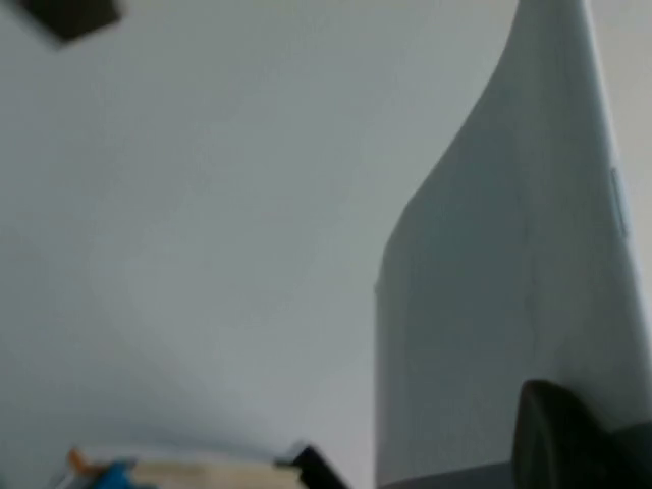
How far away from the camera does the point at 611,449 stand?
8.6 centimetres

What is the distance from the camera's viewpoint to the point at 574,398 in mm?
103

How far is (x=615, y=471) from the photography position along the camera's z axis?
80 millimetres

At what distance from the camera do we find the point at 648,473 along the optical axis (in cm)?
8.3

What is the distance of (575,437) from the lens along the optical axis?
0.289 ft
